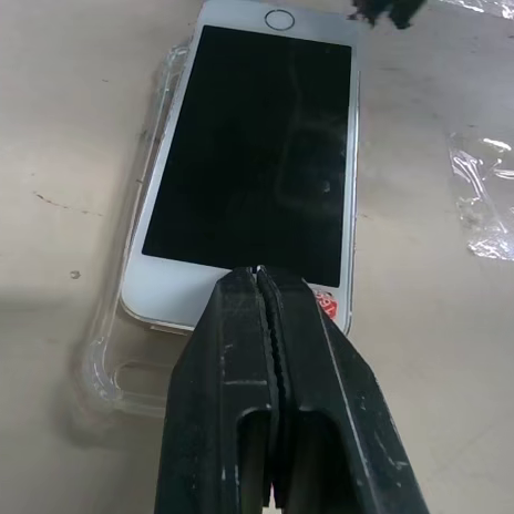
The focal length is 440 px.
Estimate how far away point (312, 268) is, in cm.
11.0
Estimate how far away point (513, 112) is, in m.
0.173
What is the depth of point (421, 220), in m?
0.137
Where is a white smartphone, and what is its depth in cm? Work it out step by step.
Position in the image: (253, 182)
Edge pixels: (155, 162), (355, 170)
Size in the image = √((355 − 155)² + (170 − 162)²) = 200 px
True size ≈ 5.7 cm
Depth = focal length × true size / size in the image = 440 × 5.7 / 200 = 12.5 cm
